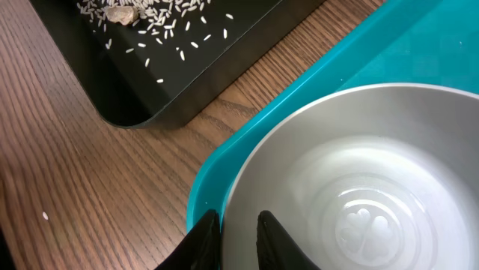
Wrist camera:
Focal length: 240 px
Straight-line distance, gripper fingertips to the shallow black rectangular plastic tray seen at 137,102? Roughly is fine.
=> ~0.12 m
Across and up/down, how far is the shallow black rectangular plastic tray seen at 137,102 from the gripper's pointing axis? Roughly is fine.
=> 0.07 m to the left, 0.02 m up
